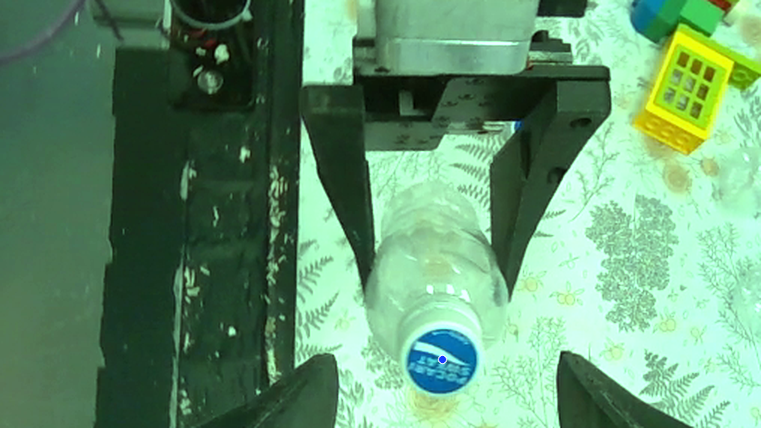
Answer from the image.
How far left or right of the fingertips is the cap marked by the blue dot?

Left 0.2 centimetres.

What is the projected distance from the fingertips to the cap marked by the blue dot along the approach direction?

2.8 centimetres.

